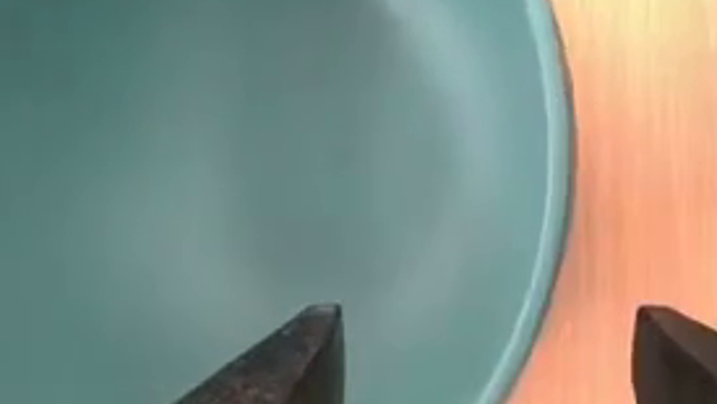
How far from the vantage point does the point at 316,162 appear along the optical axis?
0.21 metres

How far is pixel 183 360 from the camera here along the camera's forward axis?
21.0 centimetres

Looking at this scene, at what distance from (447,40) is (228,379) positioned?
12.3 cm

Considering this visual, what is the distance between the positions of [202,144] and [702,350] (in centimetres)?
15.5

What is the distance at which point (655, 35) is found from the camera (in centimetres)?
17.6

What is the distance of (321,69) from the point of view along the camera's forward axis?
208 mm

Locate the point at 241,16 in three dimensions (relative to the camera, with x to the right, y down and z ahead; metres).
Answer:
(-0.028, -0.045, 0.209)

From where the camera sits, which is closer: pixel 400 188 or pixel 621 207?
pixel 621 207

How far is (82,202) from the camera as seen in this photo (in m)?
0.21

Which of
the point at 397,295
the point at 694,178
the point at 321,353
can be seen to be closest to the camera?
the point at 321,353

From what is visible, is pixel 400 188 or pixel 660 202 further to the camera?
pixel 400 188

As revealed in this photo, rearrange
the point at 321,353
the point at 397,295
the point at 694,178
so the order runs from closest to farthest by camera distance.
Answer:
the point at 321,353 < the point at 694,178 < the point at 397,295

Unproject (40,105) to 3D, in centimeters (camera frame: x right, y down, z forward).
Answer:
(-7.4, -2.3, 20.3)

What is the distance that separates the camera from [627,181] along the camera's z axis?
180 millimetres

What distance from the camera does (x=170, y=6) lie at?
20.6cm

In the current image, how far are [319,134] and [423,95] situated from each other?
3.0 cm

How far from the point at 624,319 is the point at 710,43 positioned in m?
0.06

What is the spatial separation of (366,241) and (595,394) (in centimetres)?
6.4

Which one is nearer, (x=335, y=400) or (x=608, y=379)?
(x=335, y=400)

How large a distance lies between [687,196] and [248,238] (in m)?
0.11

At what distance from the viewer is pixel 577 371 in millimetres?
186

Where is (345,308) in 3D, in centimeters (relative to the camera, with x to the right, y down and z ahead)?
(-0.3, 2.6, 20.9)

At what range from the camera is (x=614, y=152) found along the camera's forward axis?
0.594ft
